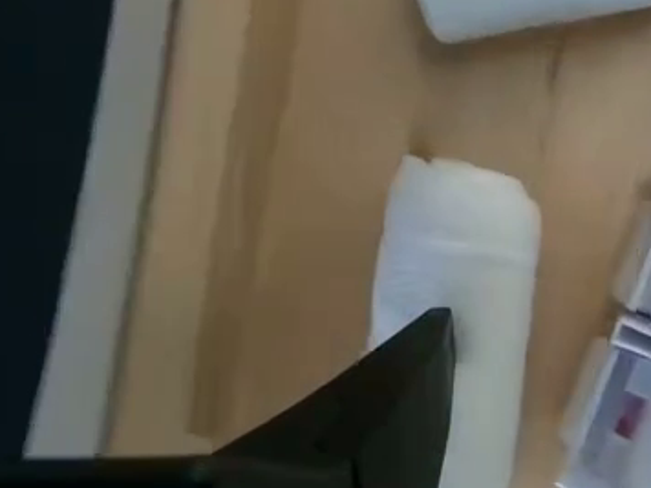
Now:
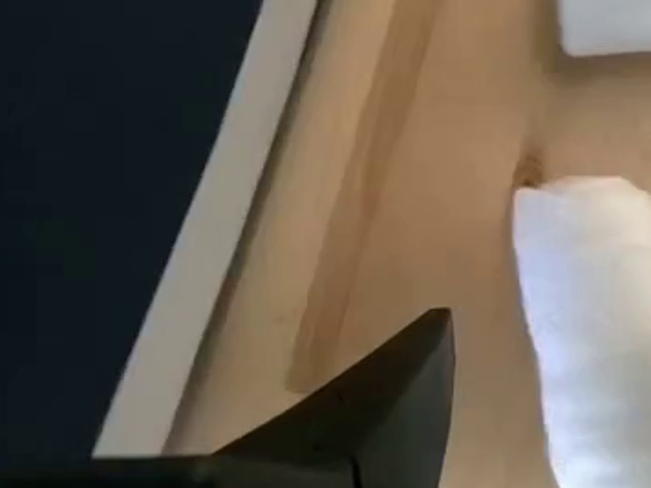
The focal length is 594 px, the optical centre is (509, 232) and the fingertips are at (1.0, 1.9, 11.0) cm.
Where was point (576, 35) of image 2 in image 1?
[443, 23]
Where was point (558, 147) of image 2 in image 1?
[445, 137]
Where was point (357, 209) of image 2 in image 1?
[239, 219]
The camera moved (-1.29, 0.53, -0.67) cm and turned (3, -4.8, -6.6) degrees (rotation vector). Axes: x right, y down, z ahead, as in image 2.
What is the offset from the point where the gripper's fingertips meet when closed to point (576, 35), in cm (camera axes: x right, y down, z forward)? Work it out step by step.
In image 1: (443, 23)
Lens distortion: small
Without the rotation = (443, 23) rotated by (-3, 4.8, 6.6) degrees = (516, 55)
Shift in x = 516 - 576 = -60 px
Pixels from centre = 516 - 509 = 7 px
Depth = (focal length * move right - pixels from centre * move ahead) / shift = (594 * (-1.29) - 7 * (-0.67)) / (-60) = (-766.26 - (-4.69)) / (-60) = -761.57 / (-60) = 12.7 cm
Right of the camera = (x - centre x) * depth / focal length = (576 - 509) * 12.7 / 594 = 1.4 cm
Down from the camera = (y - centre y) * depth / focal length = (35 - 232) * 12.7 / 594 = -4.2 cm
Offset = (right, down, depth) - fingertips = (1.4, -4.2, 12.7) - (1.0, 1.9, 11.0) = (0.4, -6.1, 1.7) cm
If I closed now, would that point be between the fingertips? no
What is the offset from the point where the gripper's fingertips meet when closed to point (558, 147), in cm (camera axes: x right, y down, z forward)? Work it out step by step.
In image 1: (445, 137)
Lens distortion: small
Without the rotation = (445, 137) rotated by (-3, 4.8, 6.6) degrees = (505, 165)
Shift in x = 505 - 558 = -53 px
Pixels from centre = 505 - 509 = -4 px
Depth = (focal length * move right - pixels from centre * move ahead) / shift = (594 * (-1.29) - (-4) * (-0.67)) / (-53) = (-766.26 - 2.68) / (-53) = -768.94 / (-53) = 14.5 cm
Right of the camera = (x - centre x) * depth / focal length = (558 - 509) * 14.5 / 594 = 1.2 cm
Down from the camera = (y - centre y) * depth / focal length = (147 - 232) * 14.5 / 594 = -2.1 cm
Offset = (right, down, depth) - fingertips = (1.2, -2.1, 14.5) - (1.0, 1.9, 11.0) = (0.2, -4.0, 3.5) cm
If I closed now, would that point be between the fingertips? no
